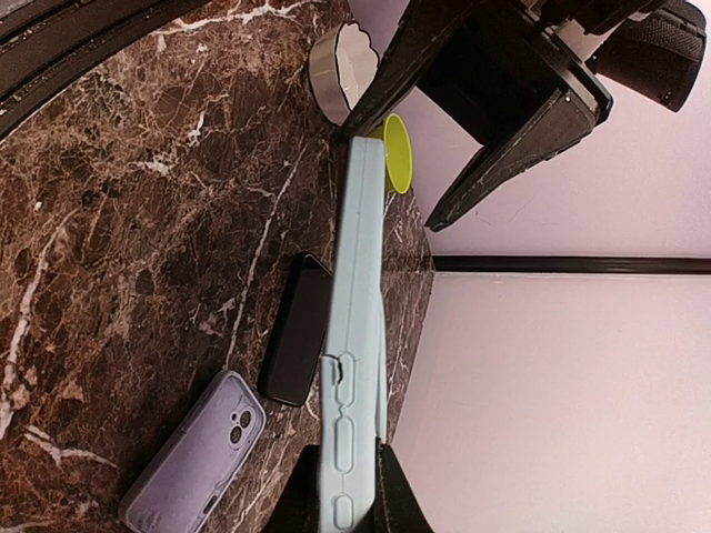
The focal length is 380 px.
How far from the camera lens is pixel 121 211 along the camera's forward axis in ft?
0.68

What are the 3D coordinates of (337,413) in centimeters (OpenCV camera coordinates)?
(-0.2, 3.0, 7.4)

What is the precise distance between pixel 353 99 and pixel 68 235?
38.2 cm

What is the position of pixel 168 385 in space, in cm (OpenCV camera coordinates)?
(-12.5, 8.4, 24.0)

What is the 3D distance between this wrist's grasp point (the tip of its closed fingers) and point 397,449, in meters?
0.66

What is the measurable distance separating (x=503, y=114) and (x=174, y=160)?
0.21 metres

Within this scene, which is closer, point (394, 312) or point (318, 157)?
point (318, 157)

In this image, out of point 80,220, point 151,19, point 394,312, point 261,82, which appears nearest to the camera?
point 80,220

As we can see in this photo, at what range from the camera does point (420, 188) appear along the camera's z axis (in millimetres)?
784

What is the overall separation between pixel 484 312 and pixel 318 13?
684 millimetres

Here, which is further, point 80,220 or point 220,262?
point 220,262

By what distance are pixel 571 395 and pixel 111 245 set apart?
0.76 metres

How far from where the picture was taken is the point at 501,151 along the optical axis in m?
0.12

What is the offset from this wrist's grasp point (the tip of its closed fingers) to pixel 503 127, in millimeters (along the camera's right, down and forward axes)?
(76, -119, 71)

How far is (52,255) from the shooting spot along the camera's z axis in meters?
0.17

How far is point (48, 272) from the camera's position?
16.4cm

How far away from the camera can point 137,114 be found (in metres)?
0.21

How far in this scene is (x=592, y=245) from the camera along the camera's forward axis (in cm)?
75.0

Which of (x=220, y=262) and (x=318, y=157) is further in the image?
(x=318, y=157)

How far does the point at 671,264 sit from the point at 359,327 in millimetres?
971

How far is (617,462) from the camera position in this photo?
499 mm

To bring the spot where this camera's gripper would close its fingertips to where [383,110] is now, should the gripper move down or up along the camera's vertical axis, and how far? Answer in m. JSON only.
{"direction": "up", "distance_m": 0.107}

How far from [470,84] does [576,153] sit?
59.5 cm

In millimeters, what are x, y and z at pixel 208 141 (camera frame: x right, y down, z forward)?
(-106, -97, 271)

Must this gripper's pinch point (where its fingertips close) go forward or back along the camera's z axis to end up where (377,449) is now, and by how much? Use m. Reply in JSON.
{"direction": "back", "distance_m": 0.020}

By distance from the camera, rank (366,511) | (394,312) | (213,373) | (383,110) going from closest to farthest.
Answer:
(366,511)
(383,110)
(213,373)
(394,312)

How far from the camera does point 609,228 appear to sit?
69.8 cm
